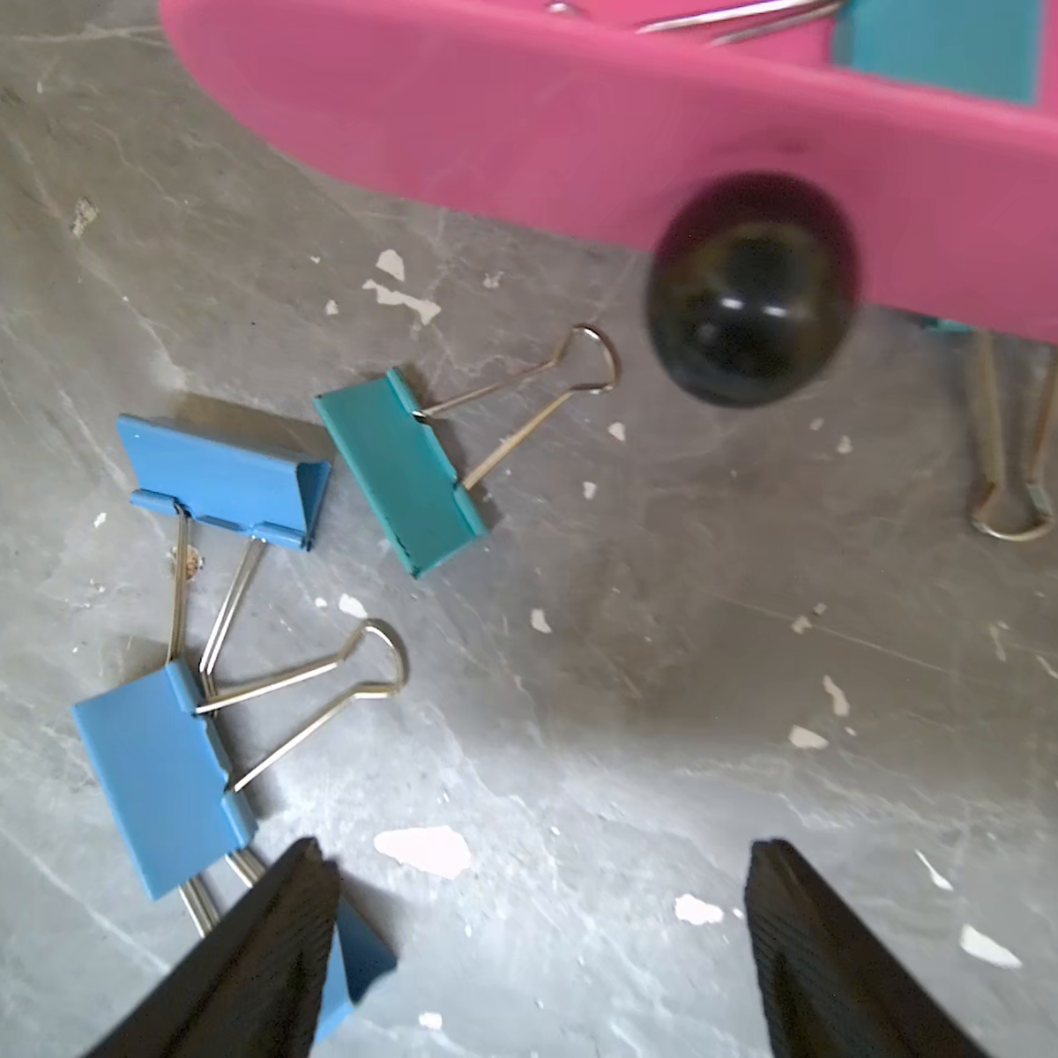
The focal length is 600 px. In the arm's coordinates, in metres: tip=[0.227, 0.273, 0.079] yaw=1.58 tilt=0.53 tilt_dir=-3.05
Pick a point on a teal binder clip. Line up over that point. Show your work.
Teal binder clip: pixel (375, 416)
Going straight down, the gripper lands at: (546, 740)
Error right in the image ≈ -0.047 m
Error up in the image ≈ 0.084 m
Image right, in the arm's axes = (cos(yaw), sin(yaw)) = (cos(1.58), sin(1.58)) = (-0.009, 1.000)
Image up, in the arm's axes = (-sin(yaw), cos(yaw)) = (-1.000, -0.009)
Move = error right × image right + error up × image up = -0.047 × (-0.009, 1.000) + 0.084 × (-1.000, -0.009) = (-0.084, -0.048) m
Goal = tip + move = (0.227, 0.273) + (-0.084, -0.048) = (0.143, 0.225) m
Distance to move = √((-0.084)² + (-0.048)²) = 0.097 m
Already lined up (within 0.02 m)? 0.097 ≥ 0.02, so no
